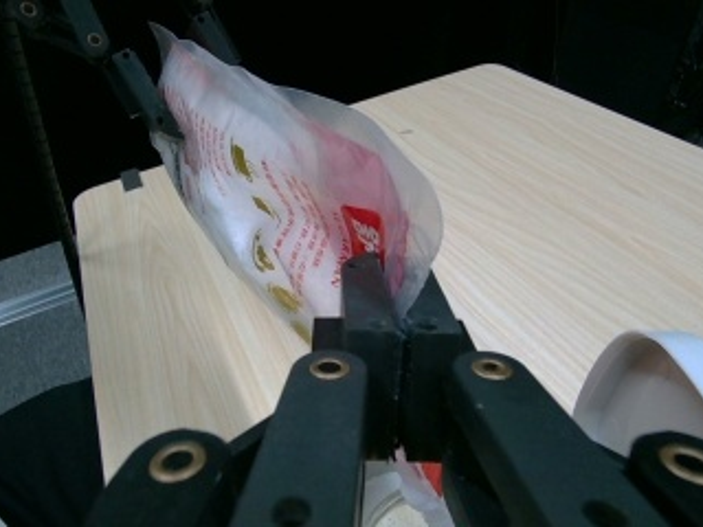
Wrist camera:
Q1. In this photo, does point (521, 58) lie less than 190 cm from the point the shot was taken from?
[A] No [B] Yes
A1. B

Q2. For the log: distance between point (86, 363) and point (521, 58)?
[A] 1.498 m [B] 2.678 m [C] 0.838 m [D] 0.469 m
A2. A

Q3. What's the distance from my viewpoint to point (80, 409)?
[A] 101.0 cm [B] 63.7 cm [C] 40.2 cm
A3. C

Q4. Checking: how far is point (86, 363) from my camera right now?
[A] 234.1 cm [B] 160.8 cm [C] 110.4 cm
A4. C

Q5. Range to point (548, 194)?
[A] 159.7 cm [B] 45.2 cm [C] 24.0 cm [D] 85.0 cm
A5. B

